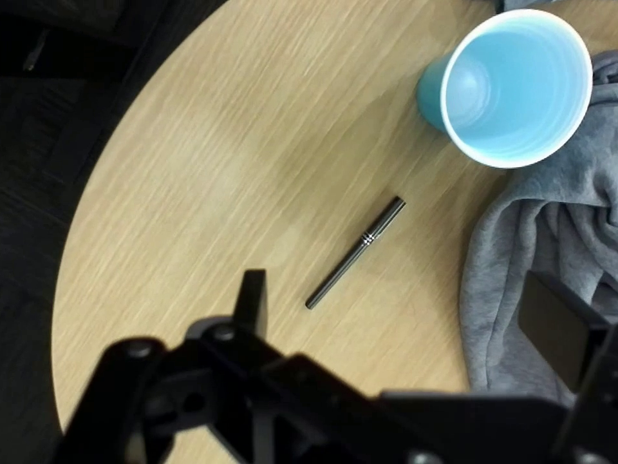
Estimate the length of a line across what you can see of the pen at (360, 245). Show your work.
Real size ≈ 13.5 cm
Edge pixels: (307, 307), (401, 199)
Size in pixels = √((401 - 307)² + (307 - 199)²) = 143 px
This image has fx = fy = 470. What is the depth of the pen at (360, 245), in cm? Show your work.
Depth = focal length × real size / size in pixels = 470 × 13.5 / 143 = 44.4 cm
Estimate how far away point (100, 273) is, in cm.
43.5
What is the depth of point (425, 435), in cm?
7.6
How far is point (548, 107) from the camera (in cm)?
32.7
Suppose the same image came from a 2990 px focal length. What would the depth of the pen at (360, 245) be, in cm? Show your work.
Depth = focal length × real size / size in pixels = 2990 × 13.5 / 143 = 282.3 cm
